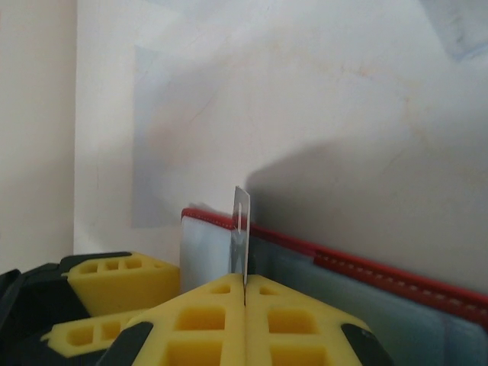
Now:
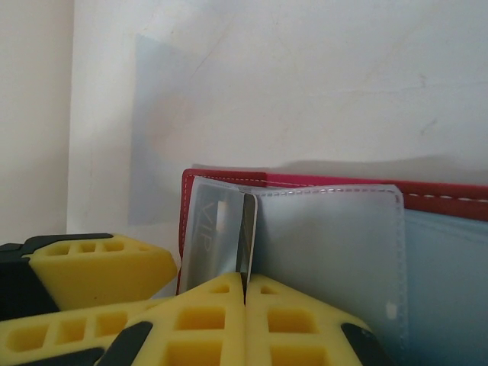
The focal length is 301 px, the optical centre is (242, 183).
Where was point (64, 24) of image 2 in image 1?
[67, 37]
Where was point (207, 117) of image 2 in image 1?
[200, 160]
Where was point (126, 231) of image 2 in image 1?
[132, 243]
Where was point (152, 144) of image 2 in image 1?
[155, 172]
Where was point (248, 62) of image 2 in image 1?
[230, 124]
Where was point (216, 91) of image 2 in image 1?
[206, 140]
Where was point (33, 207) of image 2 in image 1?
[42, 212]
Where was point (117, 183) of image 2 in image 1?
[124, 199]
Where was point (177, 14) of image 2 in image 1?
[174, 65]
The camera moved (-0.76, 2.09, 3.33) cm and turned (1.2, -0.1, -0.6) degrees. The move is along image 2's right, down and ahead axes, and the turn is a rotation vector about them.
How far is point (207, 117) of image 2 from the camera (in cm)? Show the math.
In image 1: (200, 160)
Lens distortion: small
With the camera's turn undone = (200, 160) rotated by (-1.2, 0.1, 0.6) degrees = (201, 166)
Shift in y = 166 - 117 = 49 px
Pixels from centre = 166 - 183 = -17 px
Depth = (focal length * move down - pixels from centre * move ahead) / shift = (301 * 2.09 - (-17) * 3.33) / 49 = (629.09 - (-56.61)) / 49 = 685.7 / 49 = 14.0 cm
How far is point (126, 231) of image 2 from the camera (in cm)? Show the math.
In image 1: (132, 243)
Lens distortion: small
With the camera's turn undone = (132, 243) rotated by (-1.2, 0.1, 0.6) degrees = (131, 248)
Shift in y = 248 - 231 = 17 px
Pixels from centre = 248 - 183 = 65 px
Depth = (focal length * move down - pixels from centre * move ahead) / shift = (301 * 2.09 - 65 * 3.33) / 17 = (629.09 - 216.45) / 17 = 412.64 / 17 = 24.3 cm
